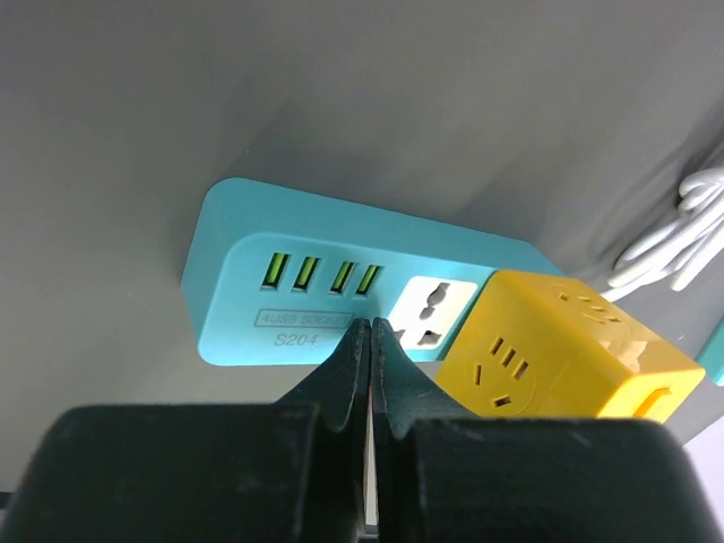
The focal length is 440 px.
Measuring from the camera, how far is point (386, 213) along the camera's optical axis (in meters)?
0.16

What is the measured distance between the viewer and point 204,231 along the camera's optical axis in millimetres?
131

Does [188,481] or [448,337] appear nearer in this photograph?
[188,481]

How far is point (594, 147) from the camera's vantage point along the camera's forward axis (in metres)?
0.20

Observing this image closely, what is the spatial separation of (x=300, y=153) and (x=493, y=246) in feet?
0.30

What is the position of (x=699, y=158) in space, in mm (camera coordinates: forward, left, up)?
(235, -179, 61)

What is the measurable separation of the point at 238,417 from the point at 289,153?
0.12 m

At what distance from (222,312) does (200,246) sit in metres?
0.02

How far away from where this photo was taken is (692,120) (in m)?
0.21

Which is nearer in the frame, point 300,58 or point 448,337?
point 300,58

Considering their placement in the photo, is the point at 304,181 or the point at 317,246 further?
the point at 304,181

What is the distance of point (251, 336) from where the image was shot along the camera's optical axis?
13.4 centimetres

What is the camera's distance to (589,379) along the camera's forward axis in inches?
5.12

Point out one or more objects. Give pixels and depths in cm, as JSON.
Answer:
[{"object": "cube", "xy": [566, 352], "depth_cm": 13.7}, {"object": "strip", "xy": [227, 284], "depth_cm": 11.9}]

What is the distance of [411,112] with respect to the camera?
0.482 feet

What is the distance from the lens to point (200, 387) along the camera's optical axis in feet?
0.60

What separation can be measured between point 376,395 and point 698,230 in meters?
0.24

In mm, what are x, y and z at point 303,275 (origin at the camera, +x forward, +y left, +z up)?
(132, 19, -1)
